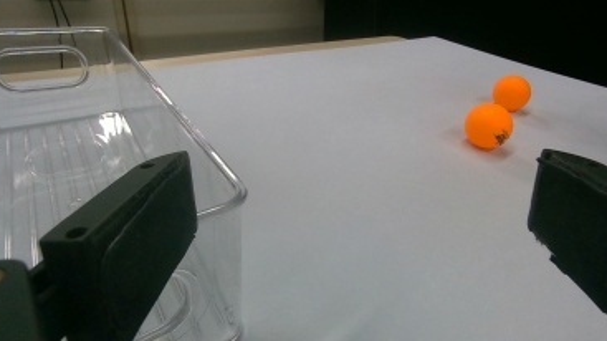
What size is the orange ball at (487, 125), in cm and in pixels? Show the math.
True size ≈ 3.8 cm
Edge pixels: (471, 142), (504, 109)
Size in the image = sqrt((504 - 471)^2 + (142 - 109)^2) = 47 px
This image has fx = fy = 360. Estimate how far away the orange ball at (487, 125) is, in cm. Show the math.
Depth = focal length * true size / size in the image = 360 * 3.8 / 47 = 29.1 cm
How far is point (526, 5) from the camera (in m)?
0.917
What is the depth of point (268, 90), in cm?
39.3
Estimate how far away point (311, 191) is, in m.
0.246
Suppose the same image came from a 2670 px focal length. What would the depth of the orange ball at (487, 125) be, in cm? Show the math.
Depth = focal length * true size / size in the image = 2670 * 3.8 / 47 = 215.9 cm
